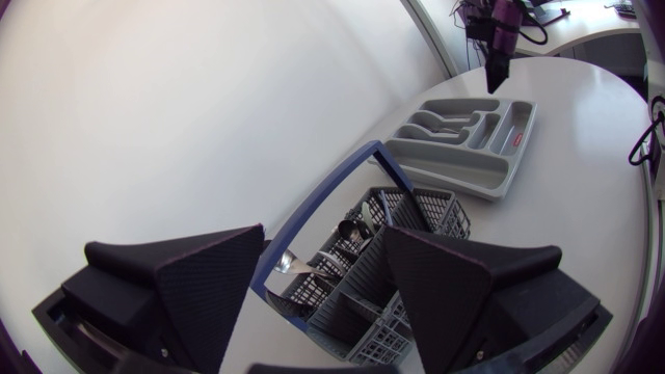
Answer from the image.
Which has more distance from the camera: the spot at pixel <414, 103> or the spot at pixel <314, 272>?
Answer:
spot at pixel <414, 103>
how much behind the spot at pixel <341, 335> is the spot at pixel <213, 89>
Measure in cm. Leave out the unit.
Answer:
41.1
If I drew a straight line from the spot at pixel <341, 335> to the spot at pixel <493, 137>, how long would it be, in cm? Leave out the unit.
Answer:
41.8
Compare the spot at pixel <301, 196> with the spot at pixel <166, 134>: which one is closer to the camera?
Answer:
spot at pixel <166, 134>
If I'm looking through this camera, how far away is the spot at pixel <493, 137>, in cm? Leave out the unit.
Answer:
35.9
